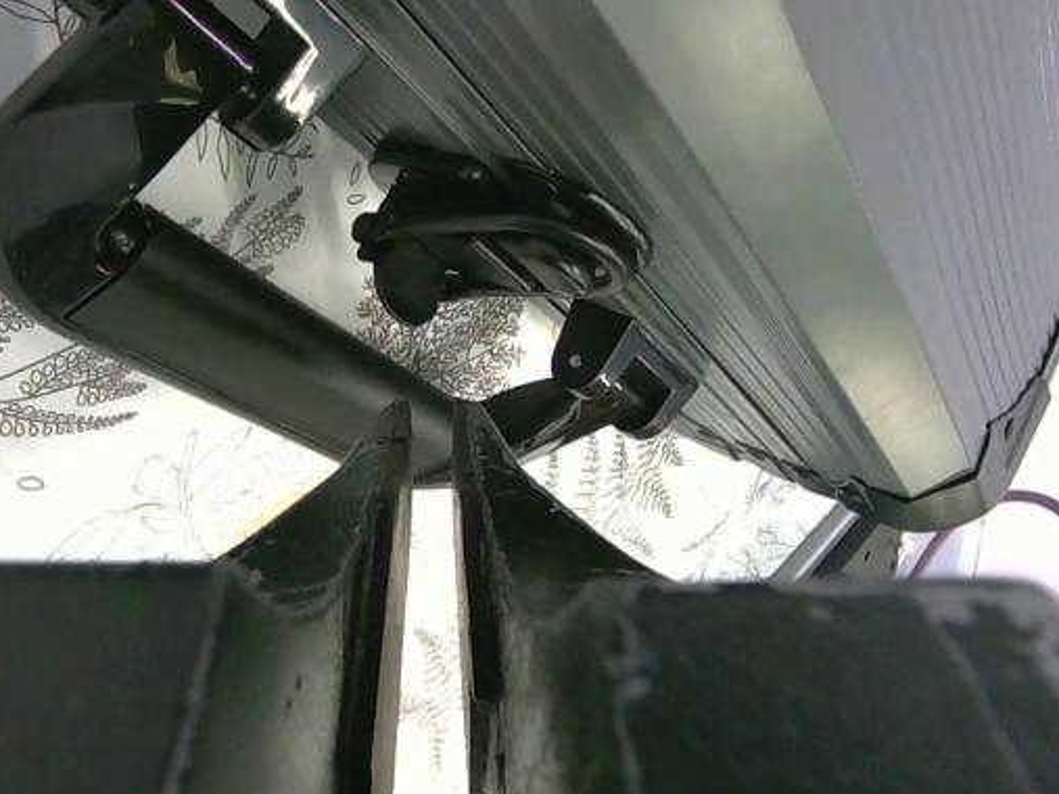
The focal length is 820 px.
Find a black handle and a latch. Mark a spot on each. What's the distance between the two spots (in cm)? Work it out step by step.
Black handle: at (176, 308), depth ~ 13.3 cm
Latch: at (491, 237), depth ~ 13.3 cm
Difference across the image ~ 5.2 cm
Depth difference = 13.3 - 13.3 = 0.0 cm
Distance = sqrt(difference across the image**2 + depth difference**2) = sqrt(5.2**2 + 0.0**2) = 5.2 cm
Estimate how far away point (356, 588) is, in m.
0.070
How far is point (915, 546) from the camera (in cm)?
50.3
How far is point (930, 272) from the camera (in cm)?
14.0
